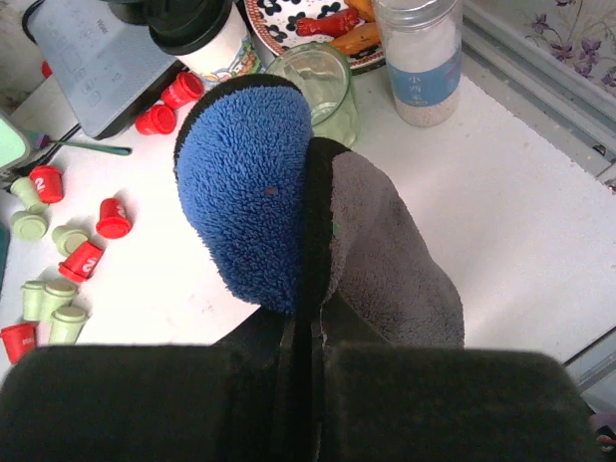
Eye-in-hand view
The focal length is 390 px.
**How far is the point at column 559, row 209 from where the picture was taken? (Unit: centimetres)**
31.7 centimetres

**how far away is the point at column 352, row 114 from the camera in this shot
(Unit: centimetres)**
33.2 centimetres

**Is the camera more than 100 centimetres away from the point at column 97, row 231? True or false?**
false

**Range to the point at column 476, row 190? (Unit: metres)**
0.342 metres

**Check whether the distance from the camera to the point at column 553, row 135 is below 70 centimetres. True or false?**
true

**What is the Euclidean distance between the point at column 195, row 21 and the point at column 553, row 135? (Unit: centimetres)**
33.3 centimetres

